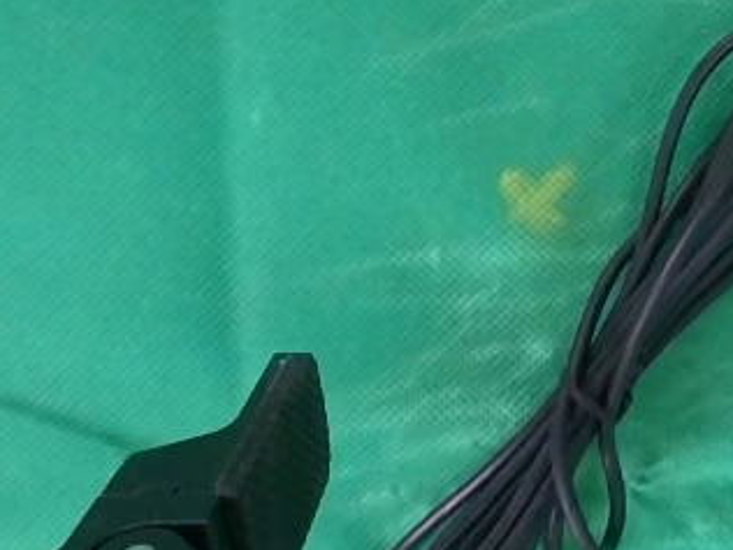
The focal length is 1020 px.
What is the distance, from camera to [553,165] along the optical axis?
191 millimetres

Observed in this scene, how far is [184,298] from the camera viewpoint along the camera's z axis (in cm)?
19.5

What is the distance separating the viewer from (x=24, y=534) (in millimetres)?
199

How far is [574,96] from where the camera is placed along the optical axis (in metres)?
0.190

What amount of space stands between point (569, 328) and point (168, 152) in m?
0.080

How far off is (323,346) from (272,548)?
0.233 feet

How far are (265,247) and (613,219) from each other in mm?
65

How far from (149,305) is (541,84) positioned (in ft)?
0.271

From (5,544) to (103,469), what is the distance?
22 millimetres

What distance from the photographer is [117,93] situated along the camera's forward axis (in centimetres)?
19.4

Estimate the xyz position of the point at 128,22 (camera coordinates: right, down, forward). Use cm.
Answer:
(-4.0, -4.4, 19.3)

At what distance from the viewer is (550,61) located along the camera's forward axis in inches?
7.46

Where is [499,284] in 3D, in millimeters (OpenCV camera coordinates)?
(26, 2, 193)

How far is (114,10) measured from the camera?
19.3 cm

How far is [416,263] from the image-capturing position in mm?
193

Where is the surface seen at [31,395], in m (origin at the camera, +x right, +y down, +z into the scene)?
(-0.059, 0.022, 0.198)

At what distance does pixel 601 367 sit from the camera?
7.26 inches

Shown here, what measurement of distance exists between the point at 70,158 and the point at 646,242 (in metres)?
0.104
